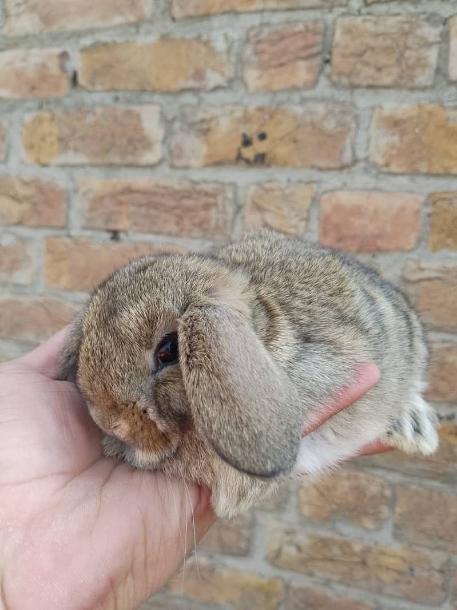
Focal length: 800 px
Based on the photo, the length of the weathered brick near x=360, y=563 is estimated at 0.215 metres.
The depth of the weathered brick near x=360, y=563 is 0.936 metres.
